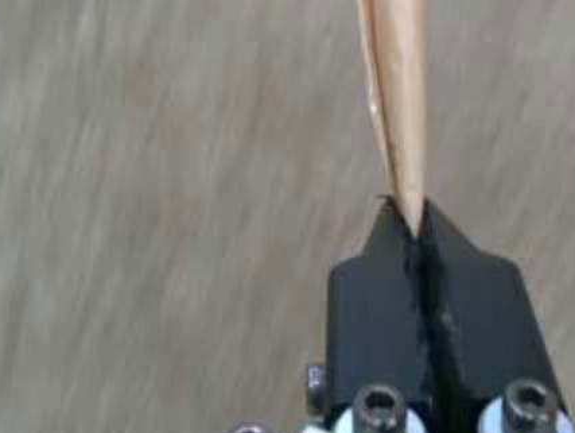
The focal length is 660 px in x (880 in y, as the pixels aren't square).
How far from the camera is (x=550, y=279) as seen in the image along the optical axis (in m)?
0.195

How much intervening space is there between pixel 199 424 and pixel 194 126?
0.075m

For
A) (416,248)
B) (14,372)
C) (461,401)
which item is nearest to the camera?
(461,401)

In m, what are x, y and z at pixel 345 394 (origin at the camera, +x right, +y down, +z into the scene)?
(0.009, 0.020, 0.095)

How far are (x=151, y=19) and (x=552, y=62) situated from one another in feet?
0.471

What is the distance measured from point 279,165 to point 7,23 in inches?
4.12

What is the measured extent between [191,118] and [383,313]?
0.127 m

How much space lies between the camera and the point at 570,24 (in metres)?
0.230

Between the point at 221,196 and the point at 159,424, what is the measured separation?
0.186 feet

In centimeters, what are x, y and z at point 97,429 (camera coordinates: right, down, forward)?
(-5.3, 4.5, 18.5)

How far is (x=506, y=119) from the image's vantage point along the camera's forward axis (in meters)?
0.217

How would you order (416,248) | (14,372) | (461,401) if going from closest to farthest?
(461,401) < (416,248) < (14,372)

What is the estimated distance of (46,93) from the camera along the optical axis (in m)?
0.225

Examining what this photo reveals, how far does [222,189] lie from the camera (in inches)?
8.28

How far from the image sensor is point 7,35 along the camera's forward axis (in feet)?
0.768

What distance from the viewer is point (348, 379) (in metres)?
0.098

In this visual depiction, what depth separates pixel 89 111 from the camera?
222 millimetres

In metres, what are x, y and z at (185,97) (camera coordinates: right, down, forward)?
(-0.034, -0.030, 0.223)

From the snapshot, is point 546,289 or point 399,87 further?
point 546,289

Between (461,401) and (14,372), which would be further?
(14,372)

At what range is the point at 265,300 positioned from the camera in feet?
0.645

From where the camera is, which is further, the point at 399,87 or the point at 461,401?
the point at 399,87

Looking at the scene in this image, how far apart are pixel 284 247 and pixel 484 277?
0.098 m
